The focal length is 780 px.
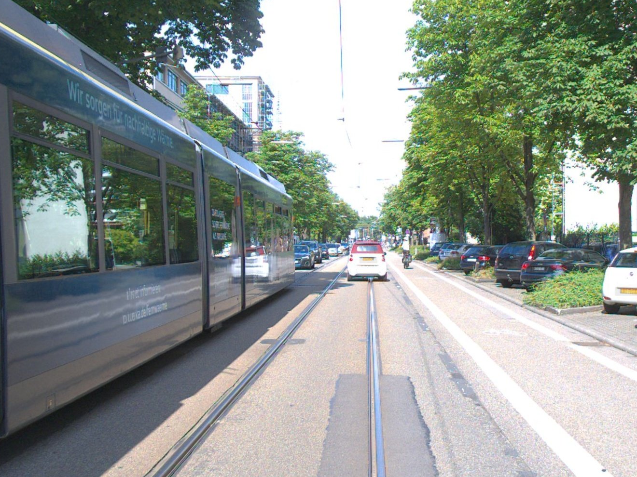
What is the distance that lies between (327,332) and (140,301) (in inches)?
227

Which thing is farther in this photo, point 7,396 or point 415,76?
point 415,76

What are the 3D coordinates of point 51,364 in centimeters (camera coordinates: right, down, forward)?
(-197, 89, 594)

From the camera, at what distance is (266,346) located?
465 inches

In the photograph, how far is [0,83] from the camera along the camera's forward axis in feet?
17.9

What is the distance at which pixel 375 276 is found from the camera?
30.4m

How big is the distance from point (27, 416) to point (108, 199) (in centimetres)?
236

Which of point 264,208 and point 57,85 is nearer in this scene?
point 57,85

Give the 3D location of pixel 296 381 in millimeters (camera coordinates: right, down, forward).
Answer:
(-238, 1513, 8674)

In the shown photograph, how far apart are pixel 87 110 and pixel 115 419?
256 cm

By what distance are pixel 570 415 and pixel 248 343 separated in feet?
20.0

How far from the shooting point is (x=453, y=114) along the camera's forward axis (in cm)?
3868

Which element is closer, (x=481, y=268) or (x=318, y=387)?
(x=318, y=387)

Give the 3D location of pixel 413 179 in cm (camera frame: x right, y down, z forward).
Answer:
(737, -436, 6011)

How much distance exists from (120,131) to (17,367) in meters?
3.00

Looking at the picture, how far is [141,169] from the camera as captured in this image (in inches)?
334

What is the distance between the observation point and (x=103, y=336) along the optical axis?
7049 mm

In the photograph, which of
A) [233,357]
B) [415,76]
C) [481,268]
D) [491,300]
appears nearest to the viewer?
[233,357]

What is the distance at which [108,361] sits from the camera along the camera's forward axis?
23.6ft

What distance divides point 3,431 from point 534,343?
28.4ft

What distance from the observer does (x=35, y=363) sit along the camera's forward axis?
5661 mm

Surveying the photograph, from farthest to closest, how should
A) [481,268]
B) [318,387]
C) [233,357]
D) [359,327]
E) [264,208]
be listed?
[481,268] → [264,208] → [359,327] → [233,357] → [318,387]

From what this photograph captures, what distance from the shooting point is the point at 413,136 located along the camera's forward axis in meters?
60.5
